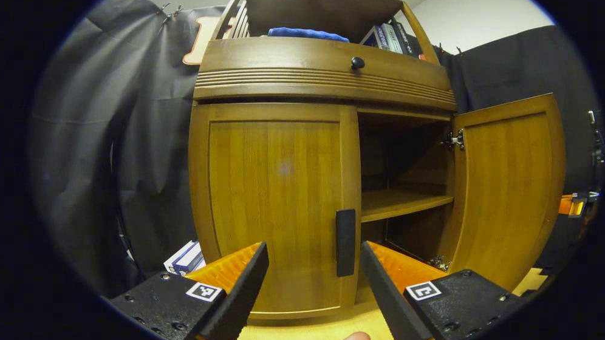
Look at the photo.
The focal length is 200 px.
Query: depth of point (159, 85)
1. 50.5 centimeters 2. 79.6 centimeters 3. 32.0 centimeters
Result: 1.
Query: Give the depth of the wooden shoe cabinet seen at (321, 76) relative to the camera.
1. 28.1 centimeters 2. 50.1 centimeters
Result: 1.
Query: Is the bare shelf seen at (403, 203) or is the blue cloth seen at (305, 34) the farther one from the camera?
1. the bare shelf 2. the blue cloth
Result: 1.
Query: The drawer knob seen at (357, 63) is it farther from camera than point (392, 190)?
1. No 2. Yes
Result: 1.
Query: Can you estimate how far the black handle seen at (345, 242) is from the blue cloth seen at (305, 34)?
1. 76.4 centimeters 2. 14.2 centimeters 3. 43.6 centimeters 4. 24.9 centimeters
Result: 3.
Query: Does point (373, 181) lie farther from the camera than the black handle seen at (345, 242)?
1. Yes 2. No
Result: 1.
